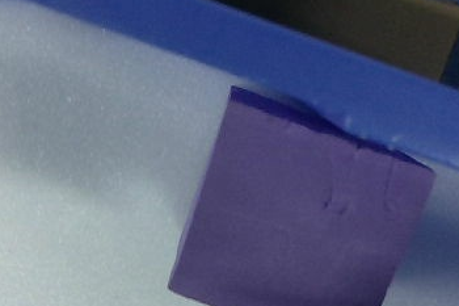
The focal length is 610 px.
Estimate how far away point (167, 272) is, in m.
0.227
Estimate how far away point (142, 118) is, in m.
0.219
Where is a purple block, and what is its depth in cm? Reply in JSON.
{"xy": [304, 218], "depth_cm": 16.6}
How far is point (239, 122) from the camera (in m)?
0.162
